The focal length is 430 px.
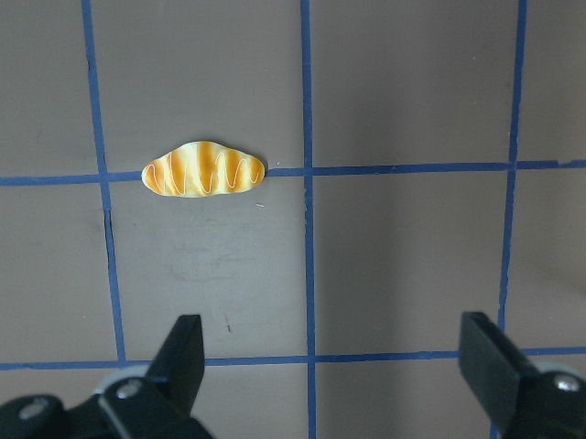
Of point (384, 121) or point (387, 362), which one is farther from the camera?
point (387, 362)

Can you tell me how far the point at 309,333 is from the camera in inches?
20.93

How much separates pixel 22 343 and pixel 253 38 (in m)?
0.463

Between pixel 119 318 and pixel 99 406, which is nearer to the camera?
pixel 99 406

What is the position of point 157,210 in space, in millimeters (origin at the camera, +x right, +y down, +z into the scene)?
(-168, -9, 502)

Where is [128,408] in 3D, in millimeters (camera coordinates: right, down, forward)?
(-37, 41, 91)

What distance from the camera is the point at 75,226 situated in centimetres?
50.4

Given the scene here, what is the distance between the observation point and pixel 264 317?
527 mm

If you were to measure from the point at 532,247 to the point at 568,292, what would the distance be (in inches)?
2.99

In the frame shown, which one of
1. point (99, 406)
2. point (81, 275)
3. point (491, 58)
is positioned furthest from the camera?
point (81, 275)

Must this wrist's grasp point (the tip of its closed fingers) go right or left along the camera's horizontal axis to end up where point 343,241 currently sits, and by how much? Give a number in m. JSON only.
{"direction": "right", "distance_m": 0.040}

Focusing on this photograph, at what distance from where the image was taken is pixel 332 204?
502mm

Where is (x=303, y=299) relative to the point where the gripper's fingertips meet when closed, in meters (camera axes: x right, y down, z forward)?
(-0.008, 0.061, 0.364)

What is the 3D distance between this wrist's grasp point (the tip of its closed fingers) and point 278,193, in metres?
0.349

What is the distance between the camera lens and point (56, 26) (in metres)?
0.464

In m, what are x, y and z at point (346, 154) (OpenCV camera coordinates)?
(0.053, -0.074, 0.492)

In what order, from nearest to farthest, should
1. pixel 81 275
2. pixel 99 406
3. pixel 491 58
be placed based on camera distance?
pixel 99 406, pixel 491 58, pixel 81 275

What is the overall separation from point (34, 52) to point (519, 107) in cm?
54.3

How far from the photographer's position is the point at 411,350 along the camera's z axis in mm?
537

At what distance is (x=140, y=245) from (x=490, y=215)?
1.365ft

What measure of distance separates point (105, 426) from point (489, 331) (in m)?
0.104

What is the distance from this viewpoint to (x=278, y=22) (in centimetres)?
46.5

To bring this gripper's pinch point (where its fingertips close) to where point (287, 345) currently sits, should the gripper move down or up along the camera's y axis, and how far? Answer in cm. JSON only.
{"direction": "down", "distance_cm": 12.0}

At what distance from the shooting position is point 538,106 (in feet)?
1.586

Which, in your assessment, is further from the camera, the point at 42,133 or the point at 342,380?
the point at 342,380

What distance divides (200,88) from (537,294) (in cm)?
47.0

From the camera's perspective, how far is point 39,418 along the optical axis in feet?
0.289
